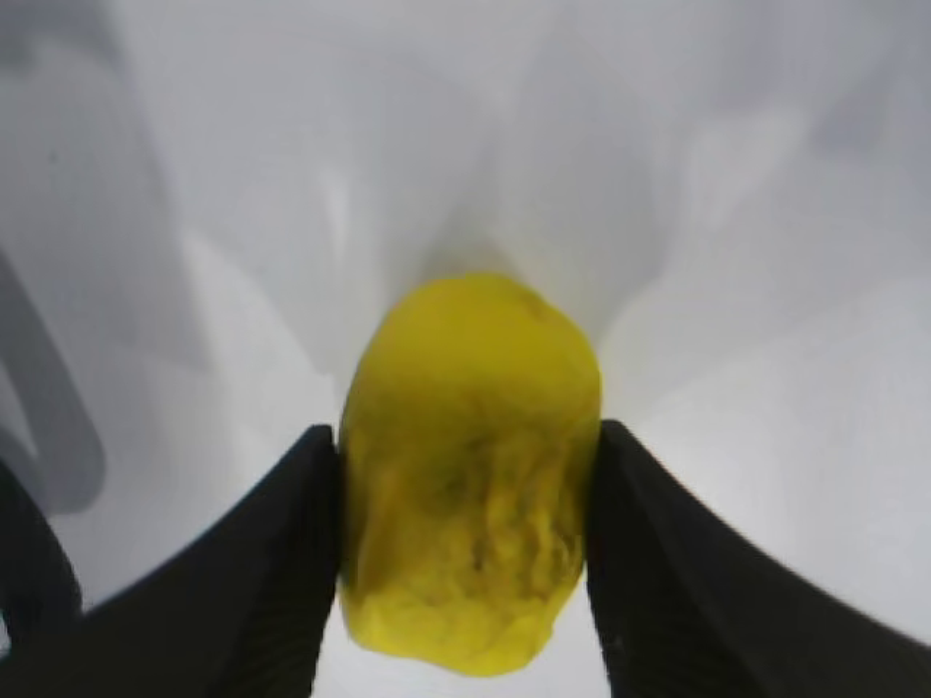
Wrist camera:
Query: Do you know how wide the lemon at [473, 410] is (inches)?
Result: about 1.5 in
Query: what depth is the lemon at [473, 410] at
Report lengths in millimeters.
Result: about 107 mm
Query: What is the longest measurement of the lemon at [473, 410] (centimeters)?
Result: about 6.4 cm
